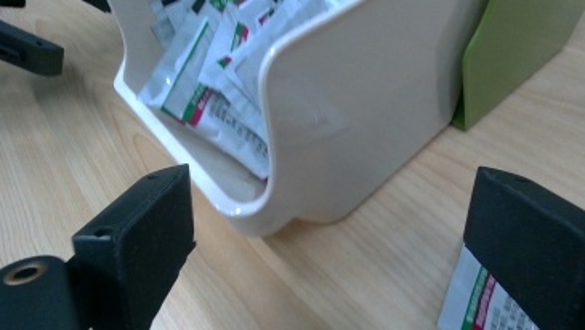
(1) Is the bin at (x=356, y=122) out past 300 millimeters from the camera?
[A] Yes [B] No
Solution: B
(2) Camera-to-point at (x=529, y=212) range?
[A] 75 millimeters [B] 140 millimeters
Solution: A
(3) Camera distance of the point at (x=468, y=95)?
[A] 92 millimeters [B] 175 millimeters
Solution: B
